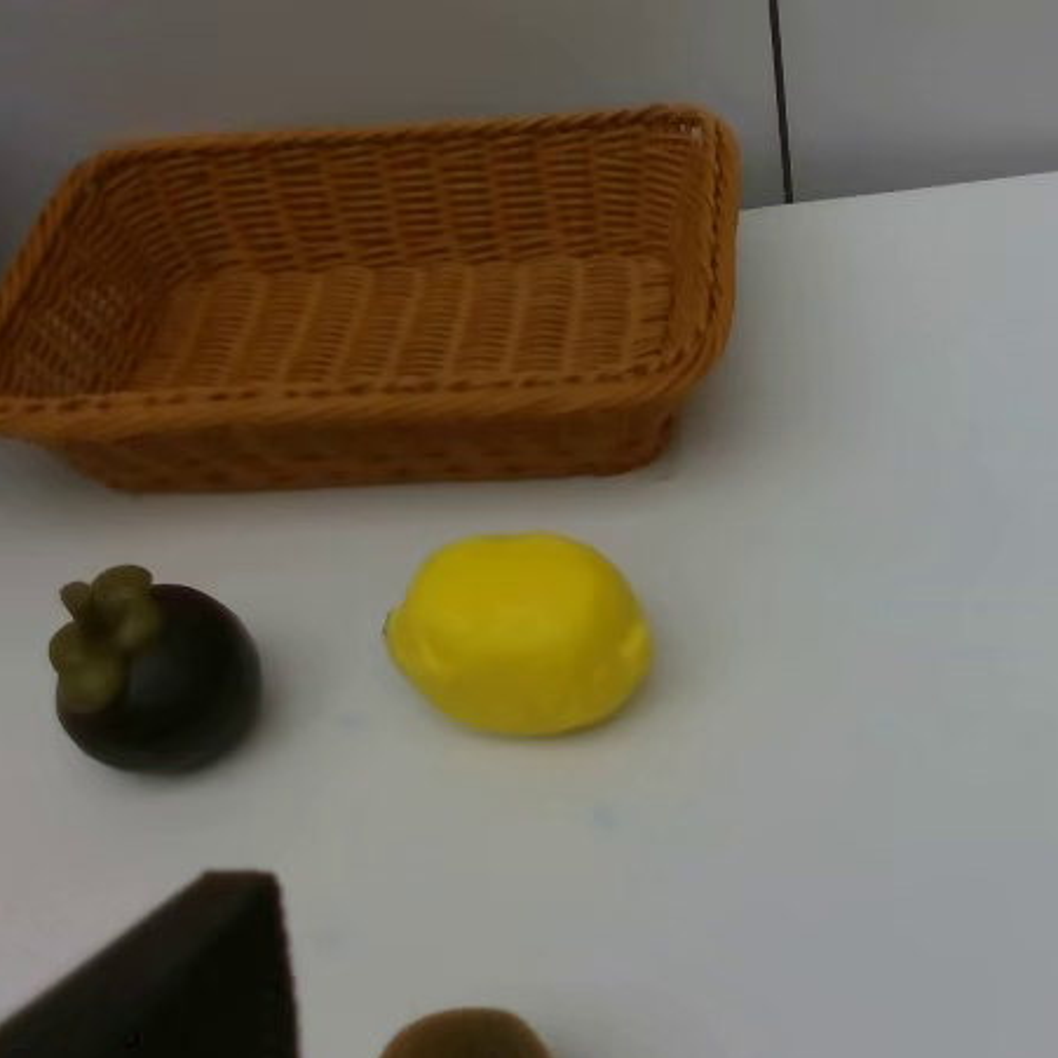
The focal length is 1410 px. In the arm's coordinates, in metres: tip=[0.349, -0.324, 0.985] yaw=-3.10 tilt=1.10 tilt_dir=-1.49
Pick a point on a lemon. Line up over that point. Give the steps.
Lemon: pixel (517, 636)
Spot straight below the gripper: below the picture
Error right in the picture ~ -0.091 m
Error up in the picture ~ 0.214 m
Picture right, in the arm's axes = (cos(yaw), sin(yaw)) = (cos(-3.10), sin(-3.10)) = (-0.999, -0.042)
Picture up, in the arm's axes = (-sin(yaw), cos(yaw)) = (0.042, -0.999)
Move = error right * picture right + error up * picture up = -0.091 * (-0.999, -0.042) + 0.214 * (0.042, -0.999) = (0.100, -0.210) m
New position = tip + move = (0.349, -0.324) + (0.100, -0.210) = (0.449, -0.534) m
Distance to move = sqrt(0.100**2 + (-0.210)**2) = 0.233 m
Lined up already (within 0.02 m)? 0.233 >= 0.02, so no
